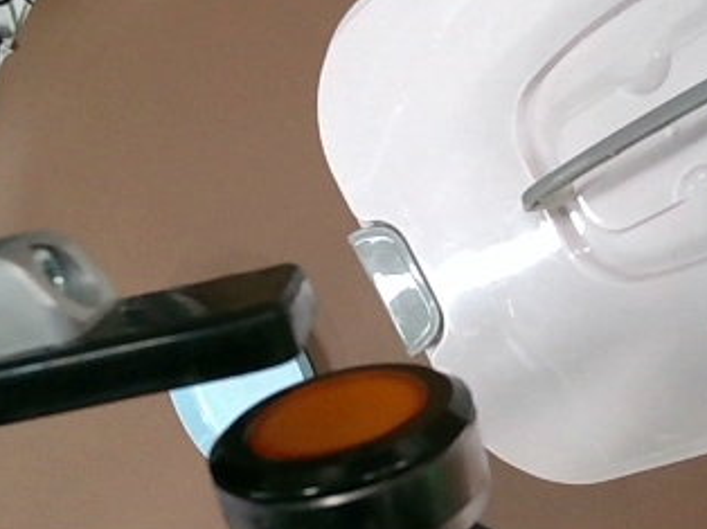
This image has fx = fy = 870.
Between the tiny black orange-capped push-button switch at 341,476 and the surface at 55,343, which is further from where the shot was taken?
surface at 55,343
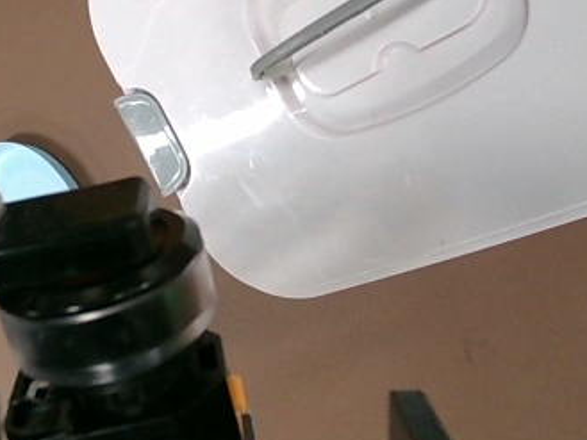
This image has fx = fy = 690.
Between the orange switch at 132,430 and the surface at 109,148, which is further from where the shot was taken?
surface at 109,148
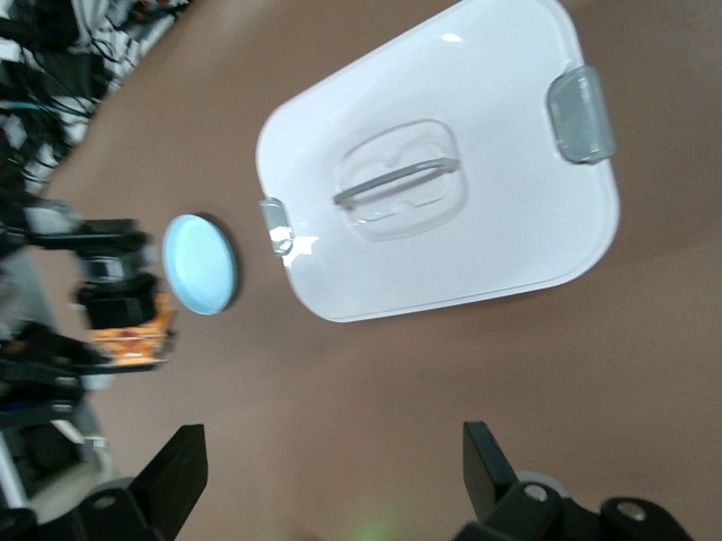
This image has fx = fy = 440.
Between the switch at 137,339 and the surface at 437,205, which is further from where the shot was taken?
surface at 437,205
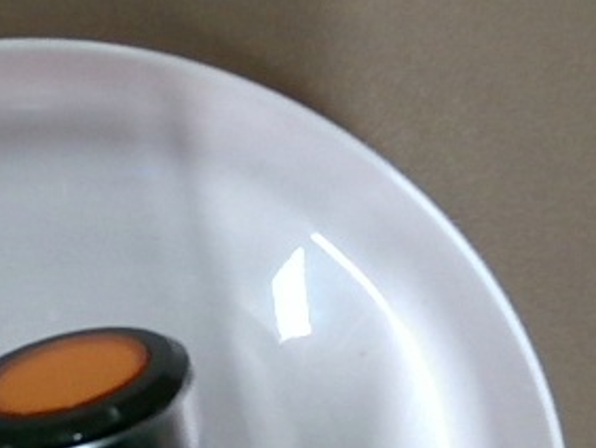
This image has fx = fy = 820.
Between the surface at 563,244 and the orange switch at 77,446, which is further from where the shot was taken?
surface at 563,244
